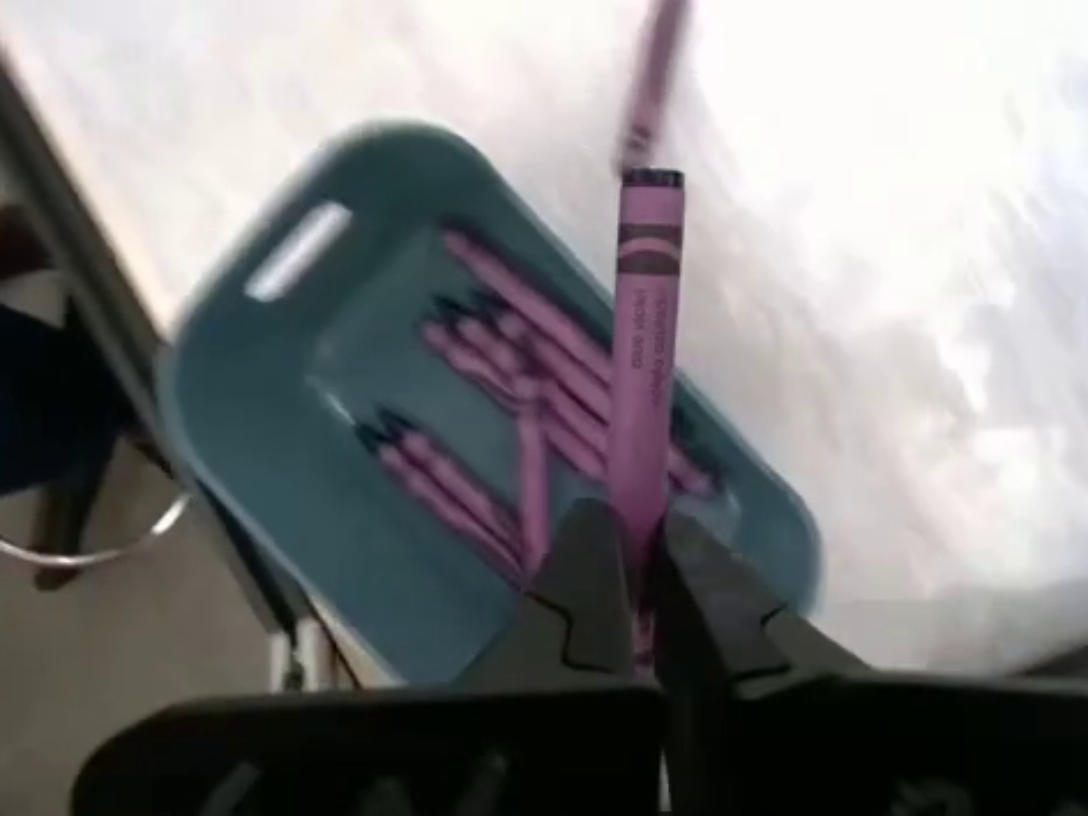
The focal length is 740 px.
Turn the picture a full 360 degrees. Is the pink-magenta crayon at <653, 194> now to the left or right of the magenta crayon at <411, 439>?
Right.
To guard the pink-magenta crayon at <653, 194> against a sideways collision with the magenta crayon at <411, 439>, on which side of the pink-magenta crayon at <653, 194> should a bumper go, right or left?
Left.
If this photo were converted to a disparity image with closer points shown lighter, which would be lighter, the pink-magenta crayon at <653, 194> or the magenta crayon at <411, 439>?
The pink-magenta crayon.
